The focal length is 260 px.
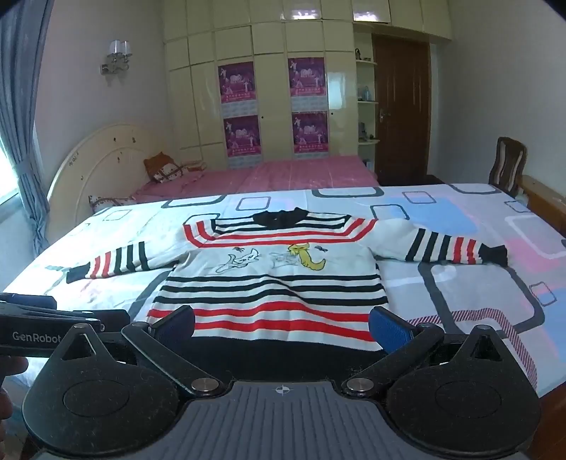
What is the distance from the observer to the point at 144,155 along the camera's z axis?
1.98 metres

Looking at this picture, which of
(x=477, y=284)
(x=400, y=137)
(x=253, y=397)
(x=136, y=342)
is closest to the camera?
(x=253, y=397)

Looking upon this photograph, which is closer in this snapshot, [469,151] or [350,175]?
[350,175]

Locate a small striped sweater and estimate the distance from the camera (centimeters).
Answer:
(279,280), 48.1 centimeters

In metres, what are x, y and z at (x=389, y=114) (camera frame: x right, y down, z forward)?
(1.328, -1.620, 2.846)

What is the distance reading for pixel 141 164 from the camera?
6.346ft

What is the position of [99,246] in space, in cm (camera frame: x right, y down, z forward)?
(-55.2, 1.1, 65.0)

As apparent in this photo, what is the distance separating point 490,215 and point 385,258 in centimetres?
47.1

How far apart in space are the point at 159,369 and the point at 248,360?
0.955ft

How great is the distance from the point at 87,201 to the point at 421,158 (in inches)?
145.91

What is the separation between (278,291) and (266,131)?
2588 millimetres

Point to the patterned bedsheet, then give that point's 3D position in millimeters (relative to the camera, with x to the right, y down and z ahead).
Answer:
(460, 290), at (323, 87, 398)

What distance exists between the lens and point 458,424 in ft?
0.12

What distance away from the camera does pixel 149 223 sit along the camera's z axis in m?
0.78

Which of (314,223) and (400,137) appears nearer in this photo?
(314,223)

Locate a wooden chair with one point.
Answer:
(506, 166)

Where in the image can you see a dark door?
(400, 113)

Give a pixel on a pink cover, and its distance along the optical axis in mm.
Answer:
(283, 173), 1959 mm

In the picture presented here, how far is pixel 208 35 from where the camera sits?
2.06 meters

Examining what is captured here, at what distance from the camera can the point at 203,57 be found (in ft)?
7.21

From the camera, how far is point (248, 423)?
4.5cm

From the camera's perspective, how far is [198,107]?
8.198ft
